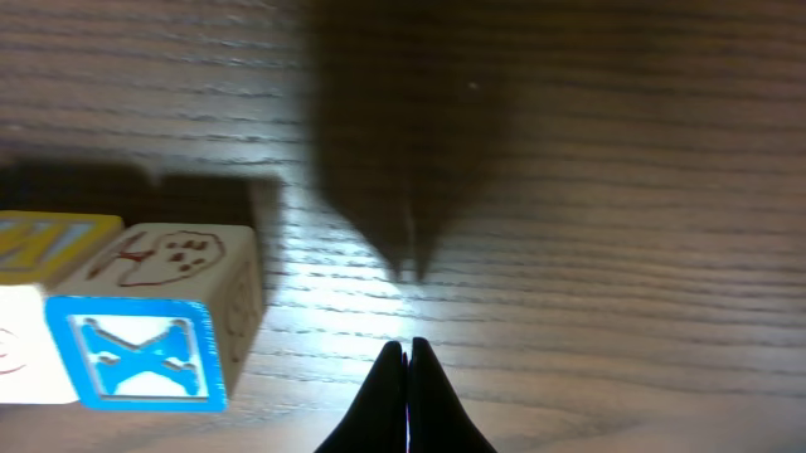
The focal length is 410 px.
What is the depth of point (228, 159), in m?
0.093
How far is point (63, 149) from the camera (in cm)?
9.0
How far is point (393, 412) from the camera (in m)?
0.064
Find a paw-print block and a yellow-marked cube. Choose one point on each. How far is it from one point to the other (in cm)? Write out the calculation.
Paw-print block: pixel (155, 312), depth ≈ 7.5 cm
Yellow-marked cube: pixel (52, 240), depth ≈ 8.7 cm
Offset across the image ≈ 3.2 cm
Depth offset = 8.7 - 7.5 = 1.2 cm
Total distance = sqrt(offset across the image^2 + depth offset^2) = sqrt(3.2^2 + 1.2^2) = 3.4 cm
